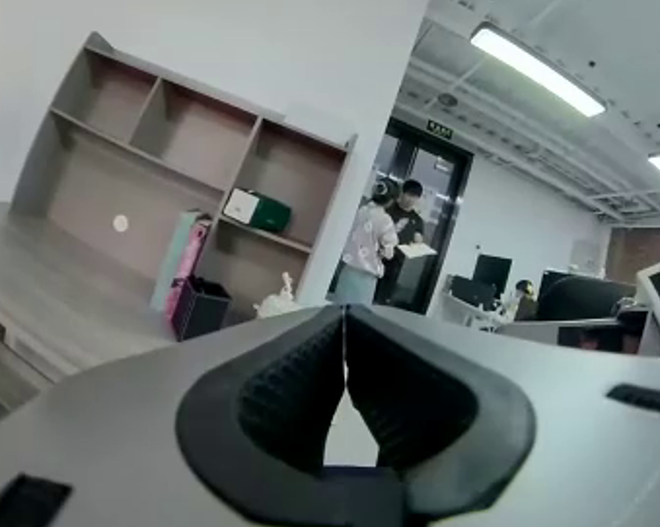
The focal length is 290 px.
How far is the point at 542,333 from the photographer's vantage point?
0.635 feet

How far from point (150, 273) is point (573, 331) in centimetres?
95.0

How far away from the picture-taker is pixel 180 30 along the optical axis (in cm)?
70.3

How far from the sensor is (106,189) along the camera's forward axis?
30.23 inches

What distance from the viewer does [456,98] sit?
7.441 feet

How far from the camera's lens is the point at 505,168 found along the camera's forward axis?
3665 millimetres

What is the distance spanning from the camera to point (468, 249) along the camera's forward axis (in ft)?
12.319

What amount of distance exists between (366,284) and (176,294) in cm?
173.0

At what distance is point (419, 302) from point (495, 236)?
140.7 centimetres

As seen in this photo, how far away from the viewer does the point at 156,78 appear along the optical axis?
2.135 feet

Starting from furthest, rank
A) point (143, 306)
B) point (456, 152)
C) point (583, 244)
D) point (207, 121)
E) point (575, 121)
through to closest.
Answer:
1. point (583, 244)
2. point (456, 152)
3. point (575, 121)
4. point (207, 121)
5. point (143, 306)

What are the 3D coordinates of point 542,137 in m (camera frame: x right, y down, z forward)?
(2.368, -1.251, 2.584)

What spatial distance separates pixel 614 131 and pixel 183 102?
135.33 inches

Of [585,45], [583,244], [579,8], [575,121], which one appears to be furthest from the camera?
[583,244]

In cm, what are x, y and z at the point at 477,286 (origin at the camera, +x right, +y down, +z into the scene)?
(157.2, 31.4, 305.2)

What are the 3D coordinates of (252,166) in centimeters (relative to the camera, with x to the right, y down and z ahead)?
(-23.1, -27.4, 81.0)

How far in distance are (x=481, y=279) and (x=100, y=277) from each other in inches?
133.94

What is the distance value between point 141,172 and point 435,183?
3.603m

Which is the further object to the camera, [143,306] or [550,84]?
[550,84]

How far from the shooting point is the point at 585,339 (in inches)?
6.92

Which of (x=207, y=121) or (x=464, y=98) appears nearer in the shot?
(x=207, y=121)

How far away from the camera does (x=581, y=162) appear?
2.743 metres
